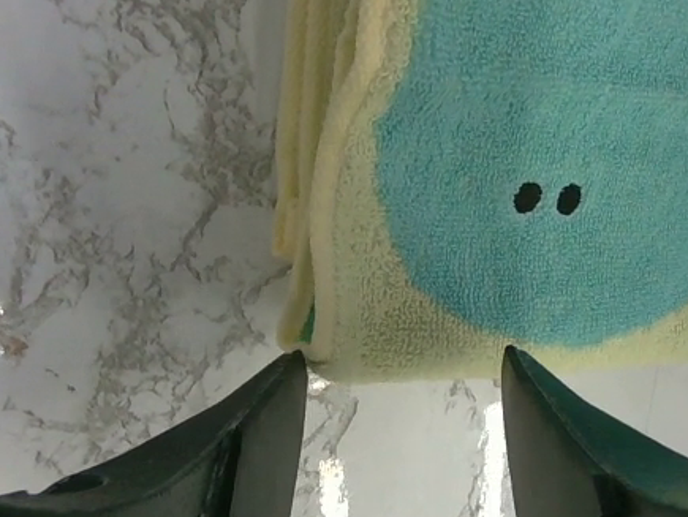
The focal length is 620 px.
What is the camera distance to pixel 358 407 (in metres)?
0.181

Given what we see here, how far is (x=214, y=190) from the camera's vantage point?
0.146 metres

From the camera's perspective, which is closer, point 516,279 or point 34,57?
point 34,57

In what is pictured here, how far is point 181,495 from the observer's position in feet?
0.238

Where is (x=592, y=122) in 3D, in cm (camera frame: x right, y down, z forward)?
(6.2, -3.4, 15.2)

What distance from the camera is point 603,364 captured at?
17.4cm

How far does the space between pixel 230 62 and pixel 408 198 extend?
0.158 ft

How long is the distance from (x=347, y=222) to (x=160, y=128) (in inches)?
1.75

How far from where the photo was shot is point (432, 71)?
126mm

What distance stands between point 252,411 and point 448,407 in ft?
0.334

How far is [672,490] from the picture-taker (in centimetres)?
6.5

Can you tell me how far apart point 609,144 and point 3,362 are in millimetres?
154

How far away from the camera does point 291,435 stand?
0.433 feet

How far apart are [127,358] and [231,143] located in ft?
0.186

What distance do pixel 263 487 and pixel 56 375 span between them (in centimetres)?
6.6

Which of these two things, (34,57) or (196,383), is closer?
(34,57)

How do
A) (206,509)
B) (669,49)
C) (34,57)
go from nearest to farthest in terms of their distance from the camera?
1. (206,509)
2. (34,57)
3. (669,49)

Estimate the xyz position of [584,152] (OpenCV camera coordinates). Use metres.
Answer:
(0.062, -0.027, 0.155)

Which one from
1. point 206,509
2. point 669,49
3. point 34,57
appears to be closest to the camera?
point 206,509

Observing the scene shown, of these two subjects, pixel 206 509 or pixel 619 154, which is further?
pixel 619 154

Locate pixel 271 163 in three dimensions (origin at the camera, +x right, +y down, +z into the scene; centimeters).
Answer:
(-1.7, -2.2, 14.8)

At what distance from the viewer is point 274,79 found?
142mm

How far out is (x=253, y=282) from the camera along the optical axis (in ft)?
0.514
